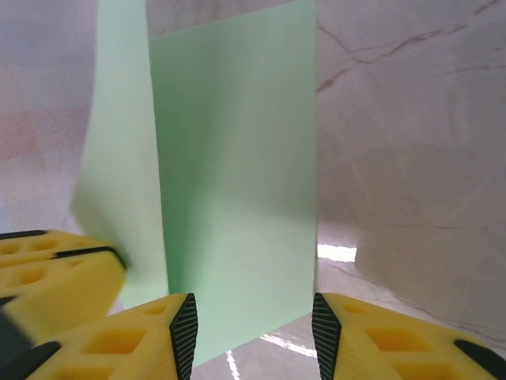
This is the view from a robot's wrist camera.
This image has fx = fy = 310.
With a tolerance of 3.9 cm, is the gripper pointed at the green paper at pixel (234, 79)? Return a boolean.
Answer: False
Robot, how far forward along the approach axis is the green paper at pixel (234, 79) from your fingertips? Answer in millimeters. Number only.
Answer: 47
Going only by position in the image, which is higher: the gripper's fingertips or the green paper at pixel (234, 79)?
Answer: The green paper at pixel (234, 79)
